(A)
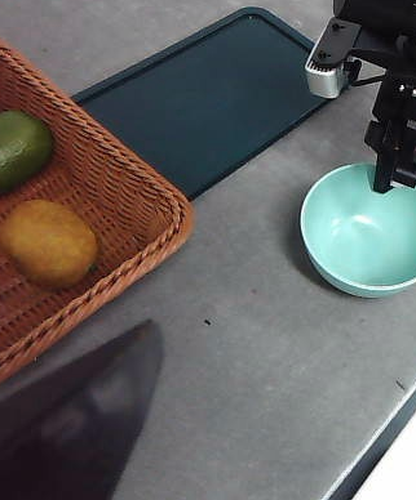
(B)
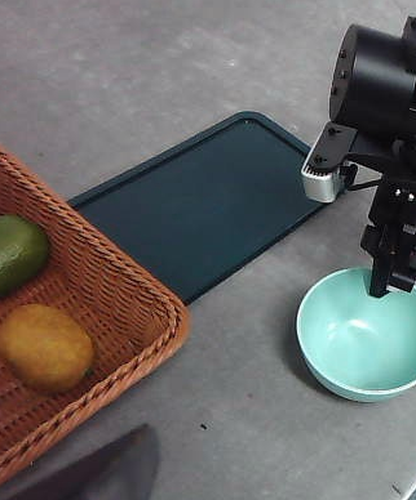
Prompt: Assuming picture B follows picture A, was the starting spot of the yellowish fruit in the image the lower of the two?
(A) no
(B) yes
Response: (A)

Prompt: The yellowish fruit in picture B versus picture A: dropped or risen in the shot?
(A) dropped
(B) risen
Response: (A)

